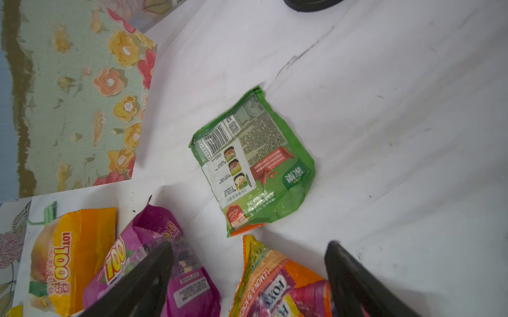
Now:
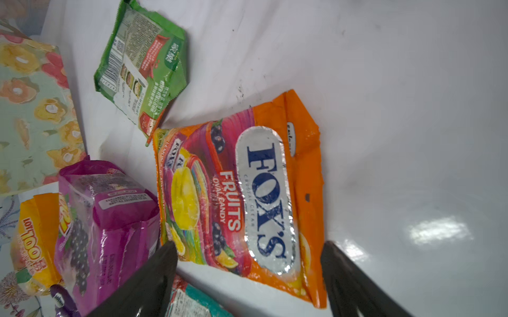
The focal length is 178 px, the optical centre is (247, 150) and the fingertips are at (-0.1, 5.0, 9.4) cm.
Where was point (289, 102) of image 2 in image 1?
out of view
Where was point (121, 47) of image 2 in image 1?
[235, 129]
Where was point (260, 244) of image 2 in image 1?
out of view
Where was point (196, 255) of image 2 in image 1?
out of view
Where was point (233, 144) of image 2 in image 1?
out of view
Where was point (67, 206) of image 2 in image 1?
[122, 255]
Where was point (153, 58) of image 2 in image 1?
[271, 167]
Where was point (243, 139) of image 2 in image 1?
out of view
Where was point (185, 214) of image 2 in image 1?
out of view
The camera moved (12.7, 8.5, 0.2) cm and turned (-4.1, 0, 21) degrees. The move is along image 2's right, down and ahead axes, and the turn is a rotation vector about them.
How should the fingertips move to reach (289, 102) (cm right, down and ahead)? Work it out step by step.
In image 1: out of view, so can't triangulate
Estimated depth ~ 12.1 cm
Right of the camera ~ 2.9 cm
Down from the camera ~ -3.1 cm
Offset = (right, down, depth) - fingertips = (2.9, -3.1, 12.1) - (-0.1, 5.0, 9.4) = (3.0, -8.1, 2.7) cm
Between the fingers? no
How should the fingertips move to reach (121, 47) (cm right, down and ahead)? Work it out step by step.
In image 1: (235, 129)
Lens distortion: small
Without the rotation = (235, 129) rotated by (4.1, 0, -21) degrees = (226, 122)
Shift in x = 226 - 121 = 105 px
Pixels from centre = 226 - 247 = -21 px
Depth = (focal length * move right - pixels from centre * move ahead) / shift = (178 * 12.7 - (-21) * 0.2) / 105 = (2260.6 - (-4.2)) / 105 = 2264.8 / 105 = 21.6 cm
Right of the camera ~ -15.3 cm
Down from the camera ~ -11.8 cm
Offset = (right, down, depth) - fingertips = (-15.3, -11.8, 21.6) - (-0.1, 5.0, 9.4) = (-15.2, -16.8, 12.2) cm
Between the fingers? no
